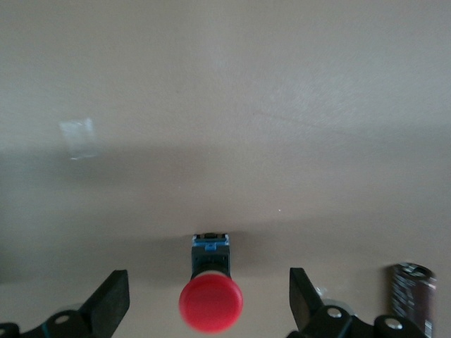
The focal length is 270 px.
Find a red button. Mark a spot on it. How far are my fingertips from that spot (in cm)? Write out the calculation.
Where the fingertips would meet: pixel (210, 275), depth ≈ 16.4 cm
Red button: pixel (210, 302), depth ≈ 16.1 cm
Forward = object depth - fingertip depth = 16.1 - 16.4 = -0.3 cm
Right of the fingertips ≈ 0.0 cm
Down from the fingertips ≈ 1.5 cm
Distance = √(forward² + right² + down²) = √((-0.3)² + 0.0² + 1.5²) = 1.5 cm
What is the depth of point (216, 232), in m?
0.23
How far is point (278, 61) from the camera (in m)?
0.22
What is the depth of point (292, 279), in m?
0.14
